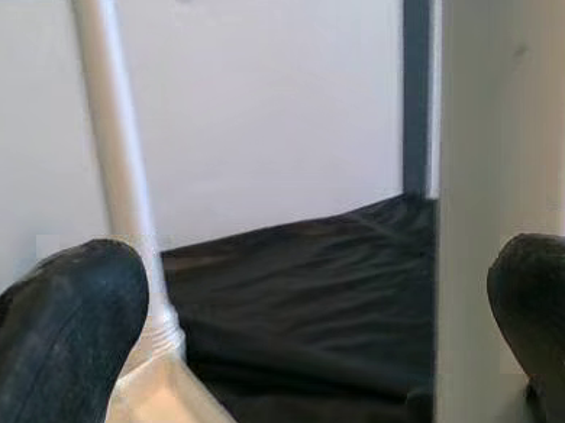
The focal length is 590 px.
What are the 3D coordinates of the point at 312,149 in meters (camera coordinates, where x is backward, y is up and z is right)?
(-0.896, 0.093, 0.045)

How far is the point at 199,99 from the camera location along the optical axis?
781 millimetres

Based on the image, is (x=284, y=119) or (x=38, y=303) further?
(x=284, y=119)

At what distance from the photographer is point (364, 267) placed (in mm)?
766

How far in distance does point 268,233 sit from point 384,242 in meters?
0.17

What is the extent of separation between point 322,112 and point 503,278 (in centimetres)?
81.1

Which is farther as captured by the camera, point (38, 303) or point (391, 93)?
point (391, 93)

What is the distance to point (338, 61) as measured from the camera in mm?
890

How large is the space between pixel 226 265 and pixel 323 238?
0.16 metres

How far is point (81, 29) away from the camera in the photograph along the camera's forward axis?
39.2cm

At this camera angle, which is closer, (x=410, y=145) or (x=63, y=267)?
(x=63, y=267)

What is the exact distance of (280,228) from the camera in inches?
35.08

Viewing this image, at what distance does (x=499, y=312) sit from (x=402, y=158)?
938 millimetres

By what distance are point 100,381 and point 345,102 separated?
2.848 ft

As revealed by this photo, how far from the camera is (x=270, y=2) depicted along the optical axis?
0.81 meters

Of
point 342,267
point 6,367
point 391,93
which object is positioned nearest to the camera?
point 6,367

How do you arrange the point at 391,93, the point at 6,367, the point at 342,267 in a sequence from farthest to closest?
the point at 391,93
the point at 342,267
the point at 6,367

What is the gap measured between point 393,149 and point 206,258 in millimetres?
386

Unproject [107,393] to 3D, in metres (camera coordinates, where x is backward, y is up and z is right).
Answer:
(-0.080, -0.025, -0.024)

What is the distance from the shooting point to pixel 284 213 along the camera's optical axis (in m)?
0.89

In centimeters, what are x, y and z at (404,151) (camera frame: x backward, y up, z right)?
(-101.6, 10.2, 21.1)

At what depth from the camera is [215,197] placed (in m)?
0.81

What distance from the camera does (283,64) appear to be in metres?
0.84
